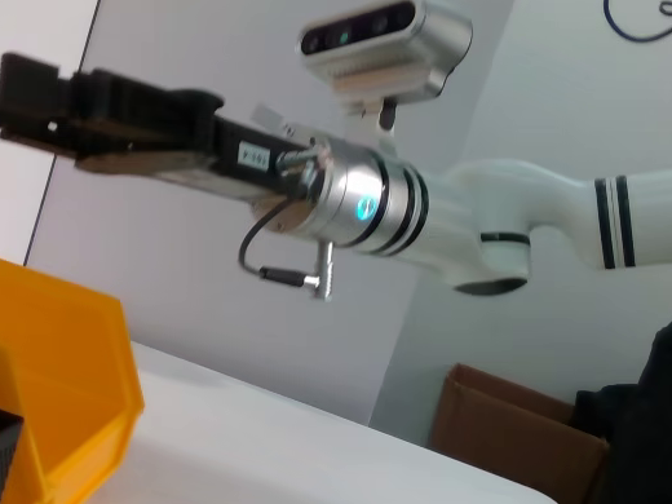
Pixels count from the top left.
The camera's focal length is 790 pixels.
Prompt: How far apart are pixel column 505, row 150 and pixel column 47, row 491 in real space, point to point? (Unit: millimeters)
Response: Around 2195 mm.

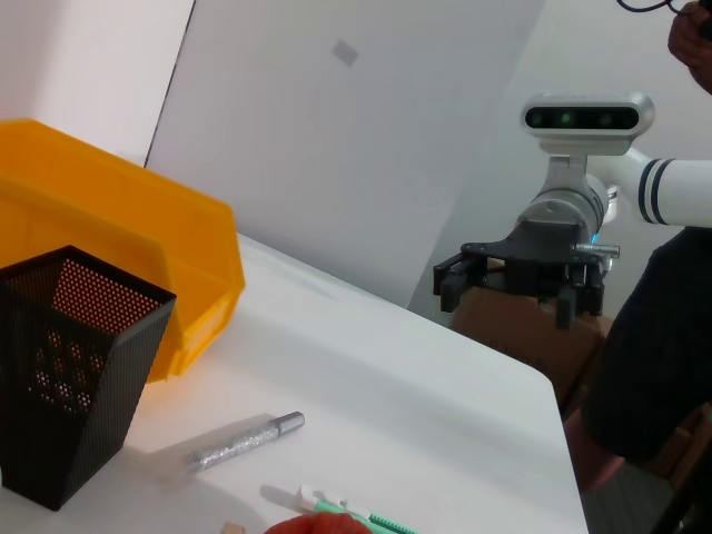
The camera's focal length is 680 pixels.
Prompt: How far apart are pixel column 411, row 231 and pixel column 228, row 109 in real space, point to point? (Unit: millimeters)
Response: Around 282 mm.

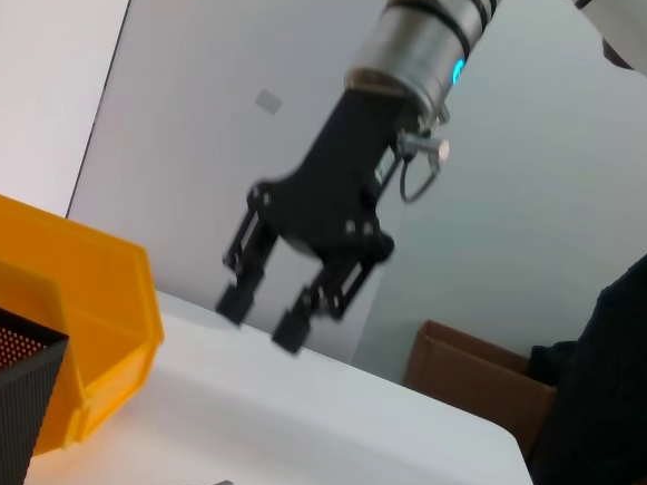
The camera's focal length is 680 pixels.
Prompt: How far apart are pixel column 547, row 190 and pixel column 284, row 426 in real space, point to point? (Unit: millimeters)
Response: Around 2108 mm.

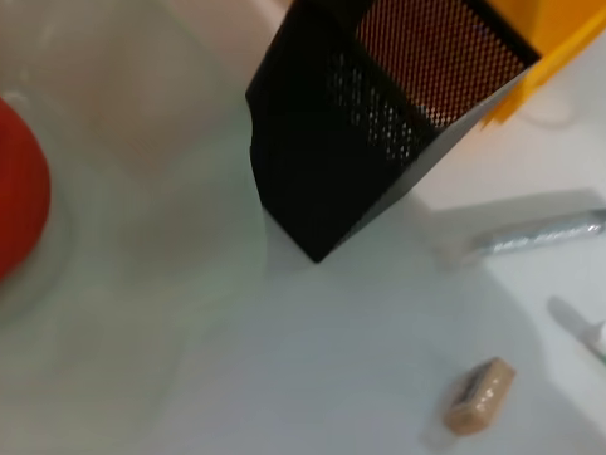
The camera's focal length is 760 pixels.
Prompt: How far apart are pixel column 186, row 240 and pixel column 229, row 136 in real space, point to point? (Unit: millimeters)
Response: Around 45 mm.

